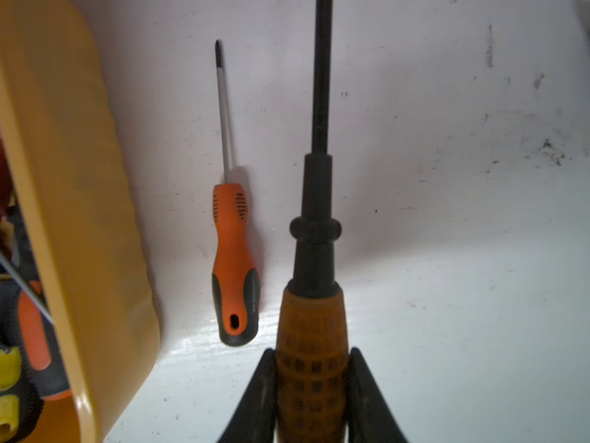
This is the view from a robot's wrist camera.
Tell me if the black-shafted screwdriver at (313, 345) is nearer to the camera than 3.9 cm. no
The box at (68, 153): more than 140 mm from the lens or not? no
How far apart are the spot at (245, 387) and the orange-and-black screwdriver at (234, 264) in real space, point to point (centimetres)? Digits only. 8.5
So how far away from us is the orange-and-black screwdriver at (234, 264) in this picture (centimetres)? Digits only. 13.3
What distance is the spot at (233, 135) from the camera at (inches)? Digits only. 5.6
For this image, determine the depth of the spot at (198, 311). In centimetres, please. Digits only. 15.9
